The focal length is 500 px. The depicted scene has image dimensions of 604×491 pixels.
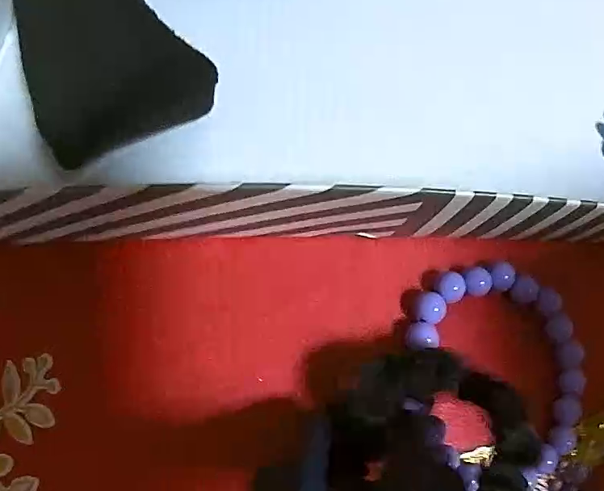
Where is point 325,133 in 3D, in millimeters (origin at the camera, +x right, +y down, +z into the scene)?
(7, -36, 156)

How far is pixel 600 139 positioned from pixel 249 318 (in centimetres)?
15.5

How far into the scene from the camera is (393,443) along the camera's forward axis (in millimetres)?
100

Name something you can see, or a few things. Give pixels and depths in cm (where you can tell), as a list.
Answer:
- black scrunchie (425, 403): 11.8 cm
- striped box (280, 217): 12.7 cm
- purple bead bracelet (555, 338)
- black pouch (111, 72): 12.6 cm
- red floral cloth (167, 338): 13.1 cm

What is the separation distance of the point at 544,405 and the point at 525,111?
10.9cm

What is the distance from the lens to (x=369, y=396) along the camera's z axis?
0.11m

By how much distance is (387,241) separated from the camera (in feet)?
0.48

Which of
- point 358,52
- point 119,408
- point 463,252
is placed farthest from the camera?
point 358,52

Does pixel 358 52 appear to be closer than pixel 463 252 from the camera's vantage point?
No

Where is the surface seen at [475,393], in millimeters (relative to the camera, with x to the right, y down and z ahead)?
(42, 36, 111)

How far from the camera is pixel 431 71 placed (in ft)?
0.56

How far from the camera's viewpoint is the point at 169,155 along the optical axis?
0.15m

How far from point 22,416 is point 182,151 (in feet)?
0.30

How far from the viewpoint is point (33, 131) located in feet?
0.48

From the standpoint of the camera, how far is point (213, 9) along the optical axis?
17.1 centimetres

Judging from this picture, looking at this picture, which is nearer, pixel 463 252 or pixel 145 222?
pixel 145 222

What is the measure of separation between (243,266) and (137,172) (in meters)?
0.04

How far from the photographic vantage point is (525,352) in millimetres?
139
